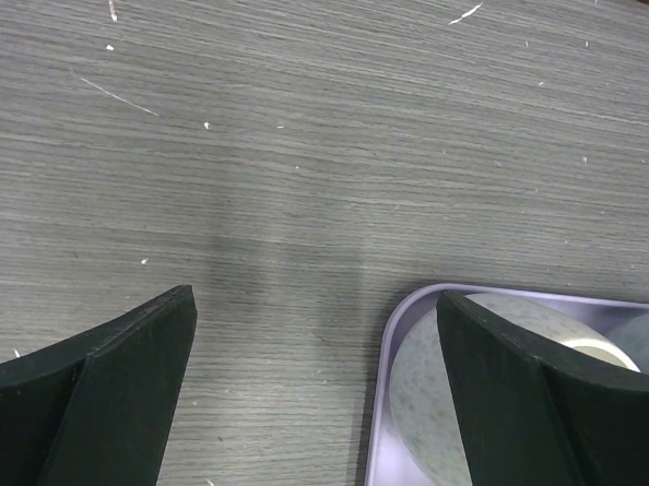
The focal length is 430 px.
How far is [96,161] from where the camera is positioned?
0.650 feet

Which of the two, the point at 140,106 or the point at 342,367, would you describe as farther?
the point at 342,367

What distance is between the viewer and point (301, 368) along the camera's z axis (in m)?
0.221

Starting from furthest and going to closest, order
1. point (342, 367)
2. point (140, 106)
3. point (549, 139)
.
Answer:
point (549, 139) → point (342, 367) → point (140, 106)

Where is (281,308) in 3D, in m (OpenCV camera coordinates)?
(-0.022, 0.034, 0.219)

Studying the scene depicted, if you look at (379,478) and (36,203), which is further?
(379,478)

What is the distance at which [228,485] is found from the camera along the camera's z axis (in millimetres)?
213

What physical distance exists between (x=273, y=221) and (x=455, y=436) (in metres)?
0.127

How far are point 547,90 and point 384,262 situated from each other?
0.479ft

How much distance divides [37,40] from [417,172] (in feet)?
0.637

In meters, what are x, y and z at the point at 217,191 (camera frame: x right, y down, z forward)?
(-0.053, -0.025, 0.211)

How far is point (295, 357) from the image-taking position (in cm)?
22.1

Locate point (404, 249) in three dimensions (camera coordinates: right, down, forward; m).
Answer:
(0.044, 0.004, 0.235)

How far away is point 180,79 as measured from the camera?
0.207m

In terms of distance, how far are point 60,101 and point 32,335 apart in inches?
4.27

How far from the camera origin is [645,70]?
272 millimetres

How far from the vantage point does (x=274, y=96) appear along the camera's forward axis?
21.8cm

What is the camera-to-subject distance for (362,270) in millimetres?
229

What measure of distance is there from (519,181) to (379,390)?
0.145m

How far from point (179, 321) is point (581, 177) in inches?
9.82

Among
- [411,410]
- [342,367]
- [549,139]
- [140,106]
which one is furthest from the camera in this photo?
[549,139]

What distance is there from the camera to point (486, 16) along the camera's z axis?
24.6cm
